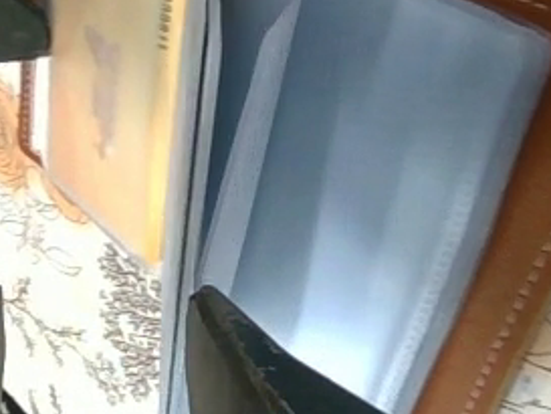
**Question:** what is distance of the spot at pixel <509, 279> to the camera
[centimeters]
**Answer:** The spot at pixel <509, 279> sits about 15.8 cm away.

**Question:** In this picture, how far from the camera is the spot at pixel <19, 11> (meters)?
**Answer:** The camera is 0.218 m from the spot at pixel <19, 11>.

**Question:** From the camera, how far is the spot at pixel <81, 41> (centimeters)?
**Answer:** The spot at pixel <81, 41> sits about 21.3 cm away.

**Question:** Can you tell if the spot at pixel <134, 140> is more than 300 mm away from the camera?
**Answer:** no

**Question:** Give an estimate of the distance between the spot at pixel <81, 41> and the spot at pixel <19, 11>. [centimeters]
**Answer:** Best guess: 2.1 cm.

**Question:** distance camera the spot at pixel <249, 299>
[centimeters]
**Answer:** It's about 20.2 cm away.

